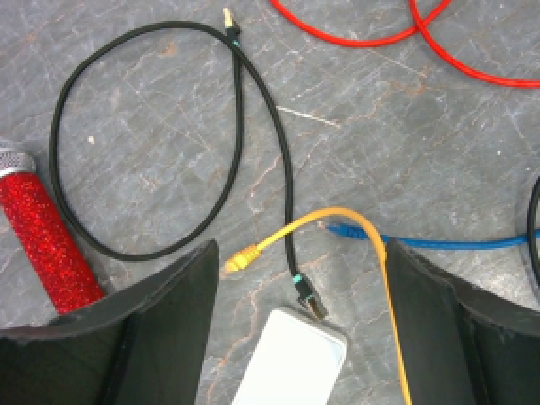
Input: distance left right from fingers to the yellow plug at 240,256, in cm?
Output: left by 5.8
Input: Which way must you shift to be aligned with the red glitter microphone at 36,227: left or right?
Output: left
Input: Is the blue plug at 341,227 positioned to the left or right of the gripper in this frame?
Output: right
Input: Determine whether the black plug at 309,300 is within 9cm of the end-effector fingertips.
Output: no
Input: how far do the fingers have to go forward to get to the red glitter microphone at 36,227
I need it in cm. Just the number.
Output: 11.9
